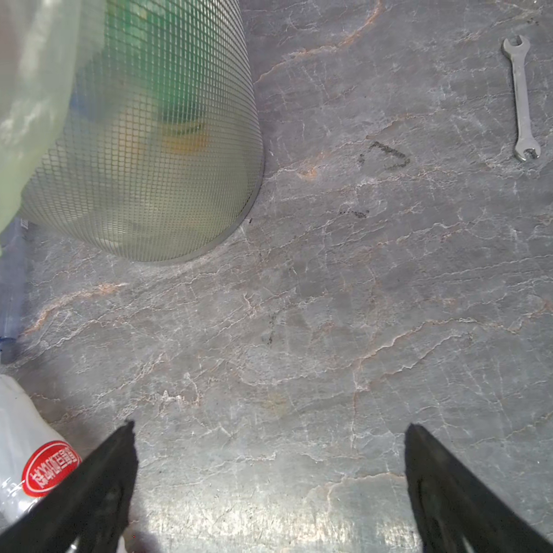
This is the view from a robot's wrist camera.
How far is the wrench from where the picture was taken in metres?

roughly 0.308 m

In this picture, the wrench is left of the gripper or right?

right

